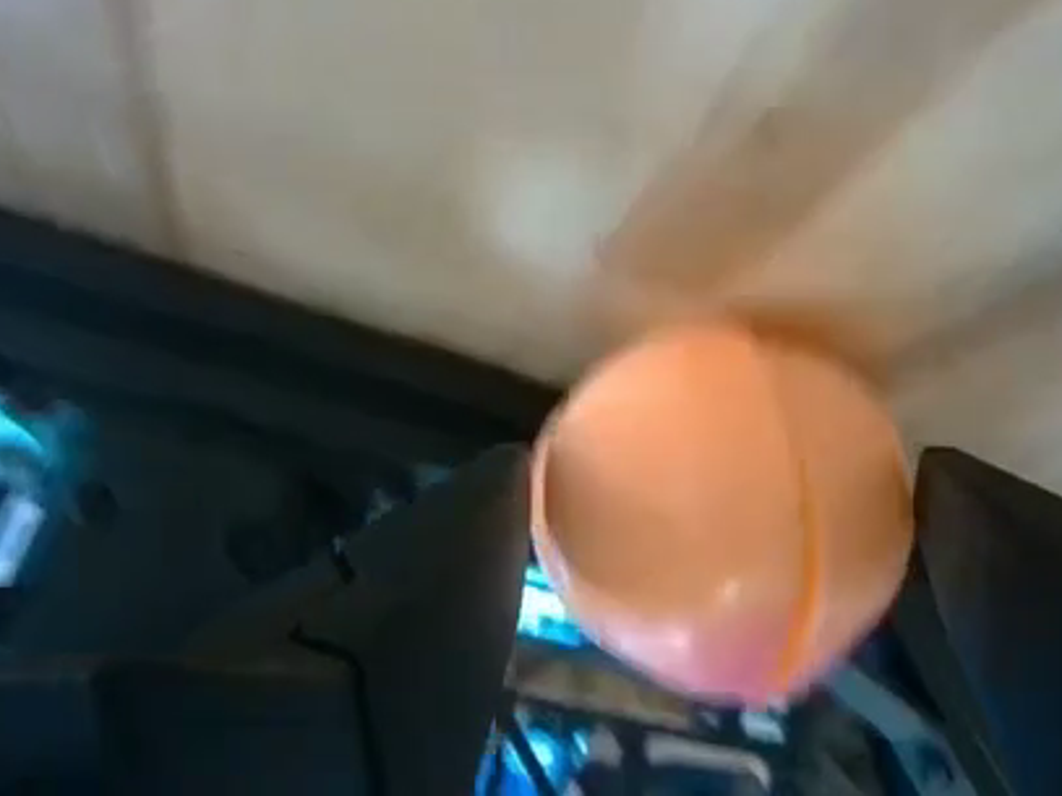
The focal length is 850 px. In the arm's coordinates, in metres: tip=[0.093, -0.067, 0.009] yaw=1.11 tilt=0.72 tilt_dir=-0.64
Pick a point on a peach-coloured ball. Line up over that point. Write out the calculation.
Peach-coloured ball: pixel (721, 510)
Spot straight below the gripper: (726, 482)
Offset right in the picture ≈ 0.000 m
Offset up in the picture ≈ 0.002 m
Picture right, in the arm's axes = (cos(yaw), sin(yaw)) = (cos(1.11), sin(1.11)) = (0.445, 0.896)
Picture up, in the arm's axes = (-sin(yaw), cos(yaw)) = (-0.896, 0.445)
Move = offset right * picture right + offset up * picture up = 0.000 * (0.445, 0.896) + 0.002 * (-0.896, 0.445) = (-0.002, 0.001) m
Goal = tip + move = (0.093, -0.067) + (-0.002, 0.001) = (0.091, -0.066) m
Length of the move = sqrt((-0.002)^2 + 0.001^2) = 0.002 m
Lined up to begin with (within 0.02 m)? 0.002 < 0.02, so yes
